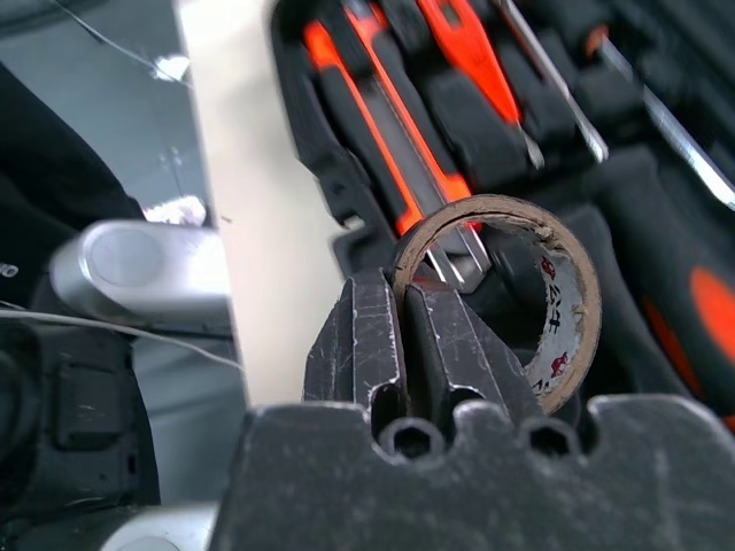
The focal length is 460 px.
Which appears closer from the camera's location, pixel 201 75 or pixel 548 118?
pixel 548 118

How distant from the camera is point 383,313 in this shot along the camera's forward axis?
7.6 cm

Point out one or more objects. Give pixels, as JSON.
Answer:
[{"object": "tape roll", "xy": [540, 293]}]

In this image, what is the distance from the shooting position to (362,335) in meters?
0.07

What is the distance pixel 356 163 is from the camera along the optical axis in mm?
159

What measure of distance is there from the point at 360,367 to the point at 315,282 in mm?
116

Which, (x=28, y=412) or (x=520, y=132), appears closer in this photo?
(x=520, y=132)

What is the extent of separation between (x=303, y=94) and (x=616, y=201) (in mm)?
114

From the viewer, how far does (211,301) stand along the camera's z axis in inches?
16.05

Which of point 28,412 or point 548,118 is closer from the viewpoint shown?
point 548,118

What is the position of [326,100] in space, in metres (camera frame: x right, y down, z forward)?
(-0.015, -0.065, 0.171)

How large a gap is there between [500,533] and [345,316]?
0.144 ft

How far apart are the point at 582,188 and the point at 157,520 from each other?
0.30m

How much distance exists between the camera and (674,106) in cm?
15.2

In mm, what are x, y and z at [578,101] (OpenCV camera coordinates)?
(74, -59, 157)

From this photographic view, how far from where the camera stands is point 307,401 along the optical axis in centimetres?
6.5

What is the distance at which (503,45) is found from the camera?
0.565ft

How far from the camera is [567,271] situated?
102 mm
